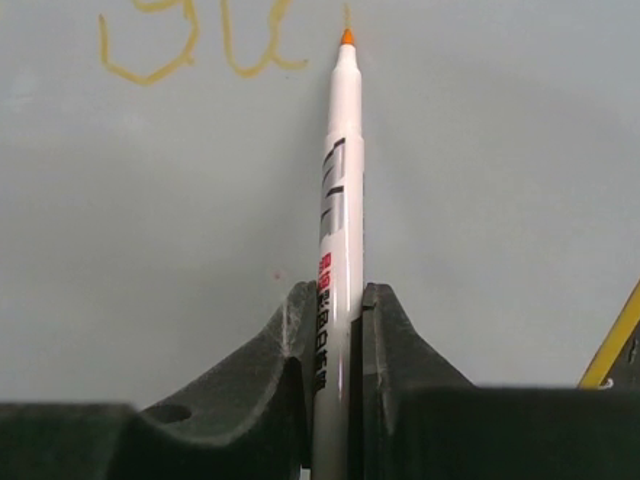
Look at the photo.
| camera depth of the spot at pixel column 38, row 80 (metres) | 0.193 |
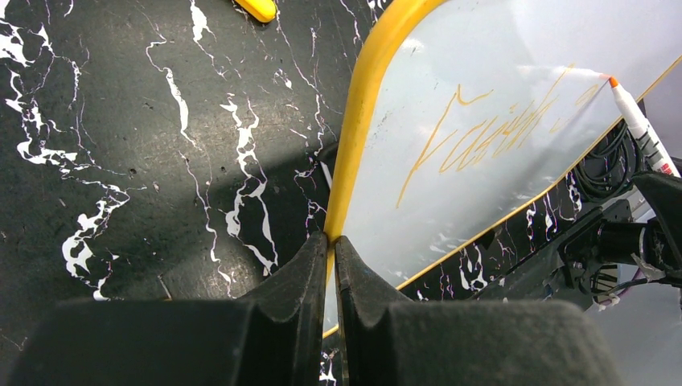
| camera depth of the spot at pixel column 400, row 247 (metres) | 0.205 |
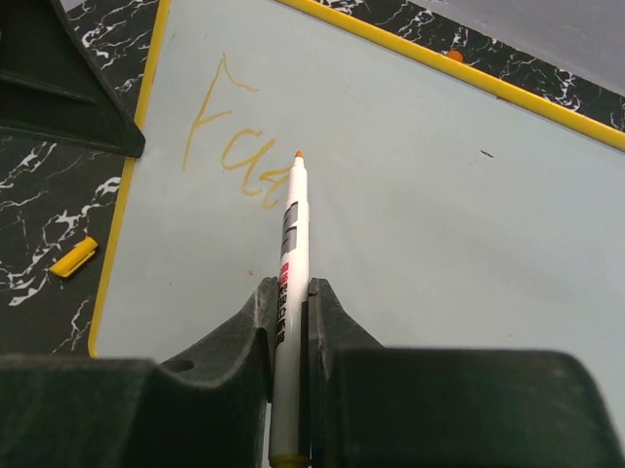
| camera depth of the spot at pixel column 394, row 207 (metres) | 0.192 |
